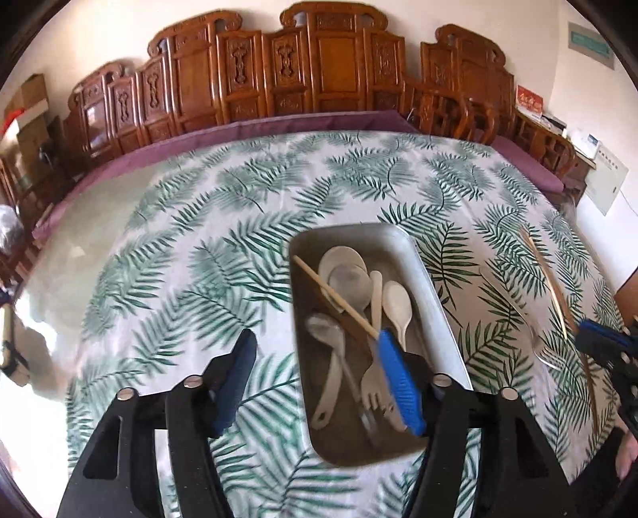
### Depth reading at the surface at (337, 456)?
Around 14.8 centimeters

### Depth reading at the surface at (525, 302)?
Around 23.5 centimeters

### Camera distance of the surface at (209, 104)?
Around 95.5 centimeters

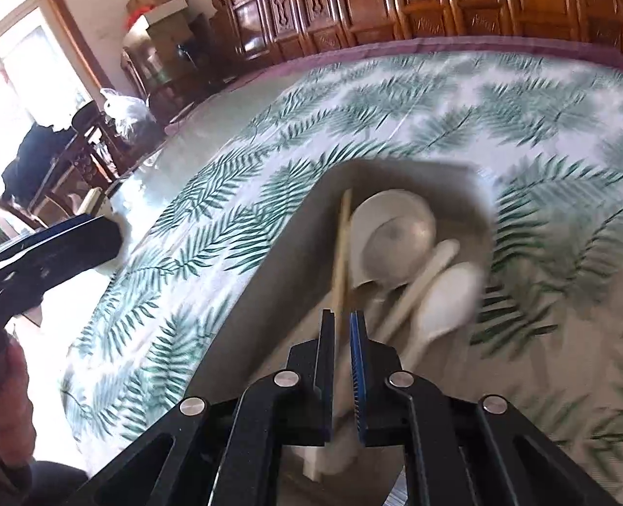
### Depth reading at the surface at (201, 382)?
Around 15.0 centimeters

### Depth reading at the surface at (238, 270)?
Around 26.9 centimeters

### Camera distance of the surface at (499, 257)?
Around 17.3 centimeters

